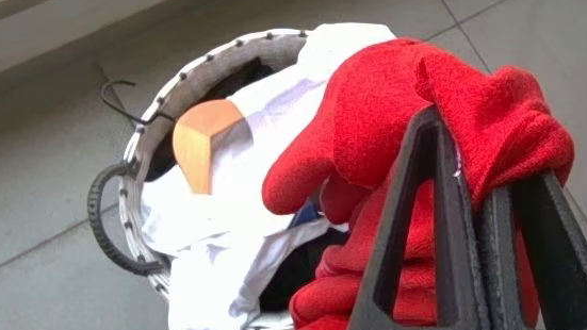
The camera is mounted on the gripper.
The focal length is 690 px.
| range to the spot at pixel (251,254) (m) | 0.781 |
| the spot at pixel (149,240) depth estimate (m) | 0.852 |
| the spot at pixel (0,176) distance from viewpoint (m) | 1.191 |
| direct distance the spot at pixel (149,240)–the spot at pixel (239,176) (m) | 0.127 |
